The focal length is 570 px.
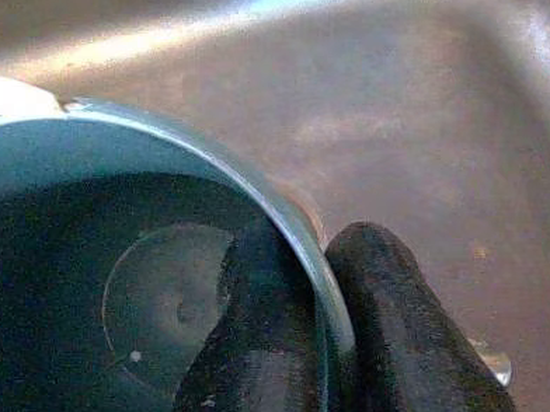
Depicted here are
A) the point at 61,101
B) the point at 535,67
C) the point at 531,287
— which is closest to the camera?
the point at 61,101

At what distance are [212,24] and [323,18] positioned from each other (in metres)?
0.061

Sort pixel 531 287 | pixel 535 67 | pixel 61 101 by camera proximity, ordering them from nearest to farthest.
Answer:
pixel 61 101 < pixel 531 287 < pixel 535 67

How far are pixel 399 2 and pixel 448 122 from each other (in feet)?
0.252

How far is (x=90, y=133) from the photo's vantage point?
69mm

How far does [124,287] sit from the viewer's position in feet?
0.413

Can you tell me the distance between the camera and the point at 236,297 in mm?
65

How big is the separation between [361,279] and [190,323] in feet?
0.214

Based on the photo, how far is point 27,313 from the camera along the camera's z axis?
4.47 inches

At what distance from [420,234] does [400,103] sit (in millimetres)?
75

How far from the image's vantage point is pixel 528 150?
274 mm

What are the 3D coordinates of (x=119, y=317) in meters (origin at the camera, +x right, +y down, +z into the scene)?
(-0.034, 0.025, 0.126)

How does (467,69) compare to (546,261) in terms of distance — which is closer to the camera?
(546,261)

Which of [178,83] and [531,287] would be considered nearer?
[531,287]

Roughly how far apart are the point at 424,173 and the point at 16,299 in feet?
0.691

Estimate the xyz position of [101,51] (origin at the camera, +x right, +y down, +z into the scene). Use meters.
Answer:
(-0.093, -0.083, 0.305)

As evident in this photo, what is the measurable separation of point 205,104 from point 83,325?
204 millimetres

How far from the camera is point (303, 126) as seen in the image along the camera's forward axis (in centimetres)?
29.8

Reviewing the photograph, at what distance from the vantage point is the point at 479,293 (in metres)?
0.248

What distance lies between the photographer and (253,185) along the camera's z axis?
64 millimetres

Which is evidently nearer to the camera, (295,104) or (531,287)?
(531,287)

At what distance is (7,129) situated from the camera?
6.3 cm

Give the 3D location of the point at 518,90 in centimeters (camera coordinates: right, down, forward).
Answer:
(12.4, -5.9, 28.9)
